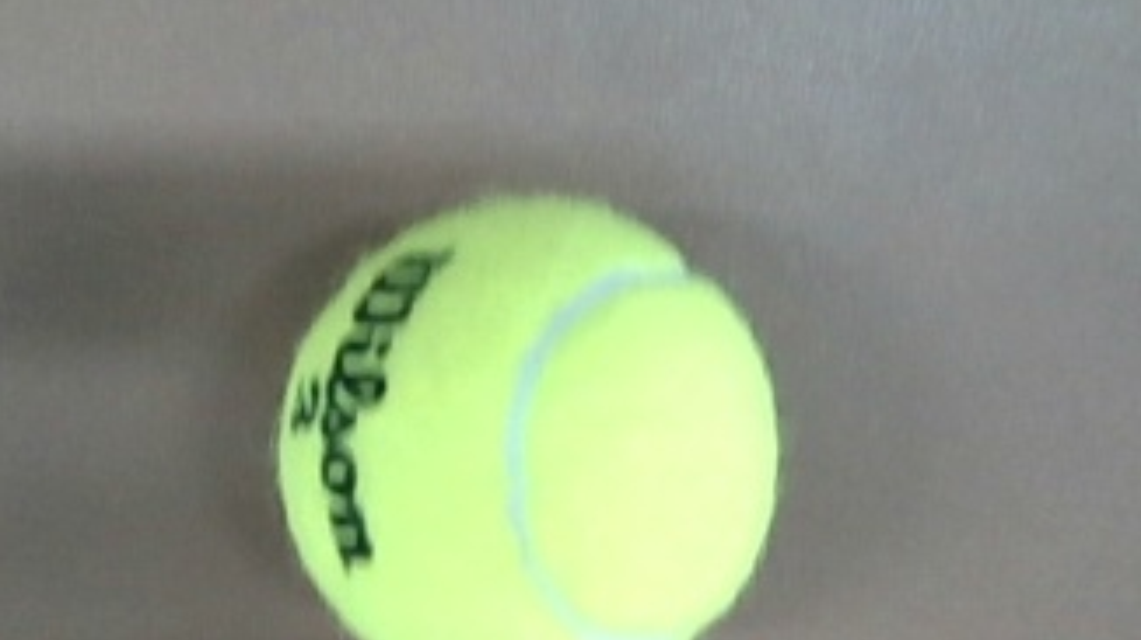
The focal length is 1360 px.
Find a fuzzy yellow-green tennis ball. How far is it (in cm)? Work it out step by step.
Location: (533, 410)
Edge pixels: (343, 292), (714, 617)
Apparent span = sqrt((714 - 343)^2 + (617 - 292)^2) = 493 px
Physical span ≈ 6.1 cm
Distance from the camera = focal length * physical span / apparent span = 1360 * 6.1 / 493 = 16.8 cm
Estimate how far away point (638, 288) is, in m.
0.162
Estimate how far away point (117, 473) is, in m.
0.218
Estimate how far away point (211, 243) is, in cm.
20.9
